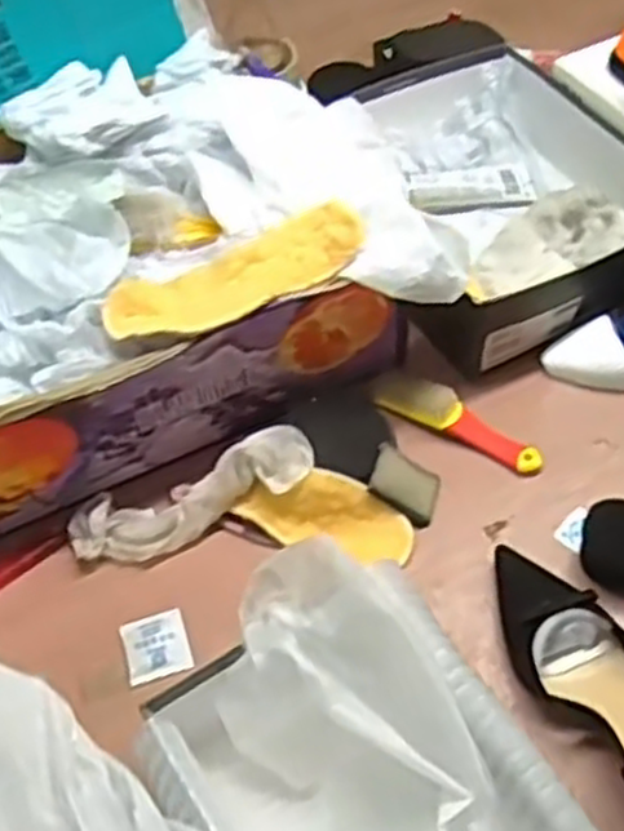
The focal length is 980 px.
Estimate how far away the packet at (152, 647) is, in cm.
71.4
